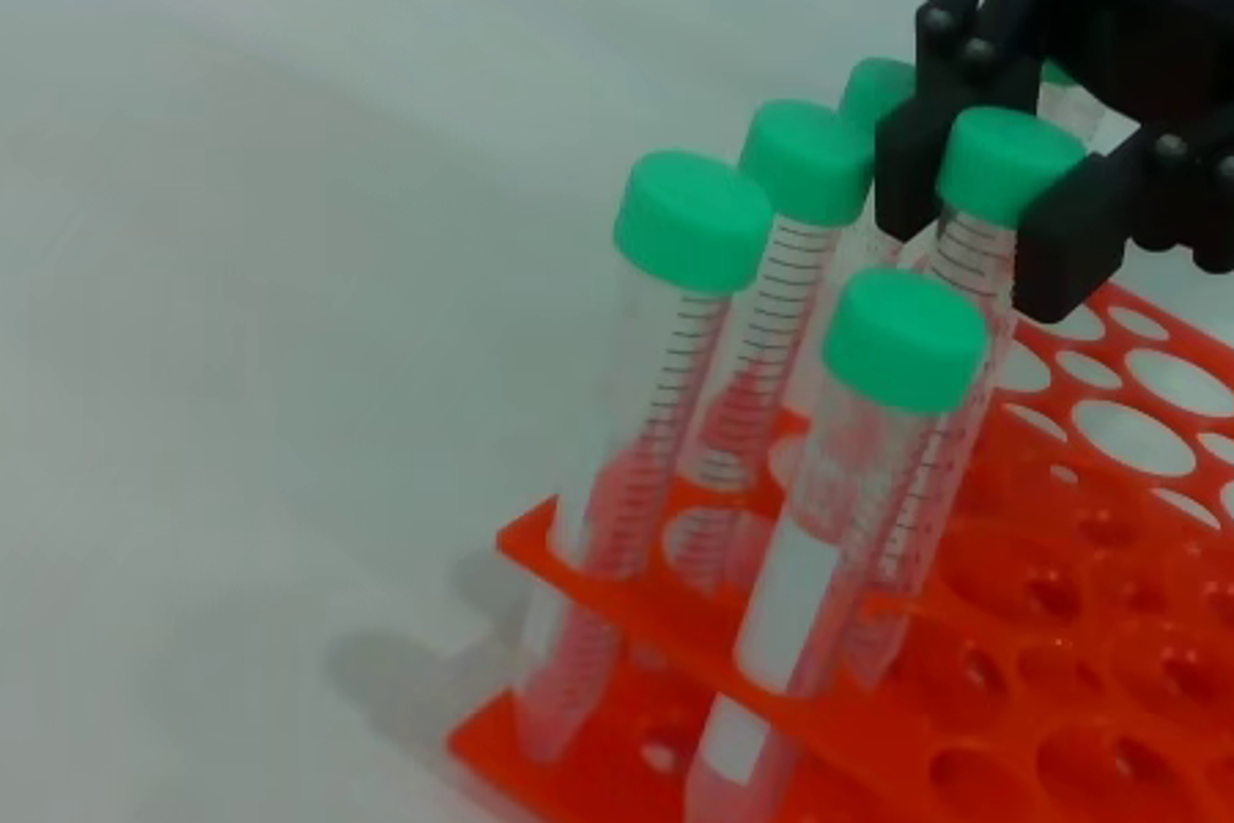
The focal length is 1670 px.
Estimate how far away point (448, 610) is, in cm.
31.9
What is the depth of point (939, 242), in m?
0.254
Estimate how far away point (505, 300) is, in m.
0.411
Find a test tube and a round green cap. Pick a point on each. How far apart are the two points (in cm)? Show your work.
Test tube: pixel (692, 223), depth: about 21.9 cm
Round green cap: pixel (1007, 154), depth: about 24.1 cm
Gap in the image plane: about 4.6 cm
Depth gap = 24.1 - 21.9 = 2.2 cm
Distance = sqrt(gap in the image plane^2 + depth gap^2) = sqrt(4.6^2 + 2.2^2) = 5.1 cm
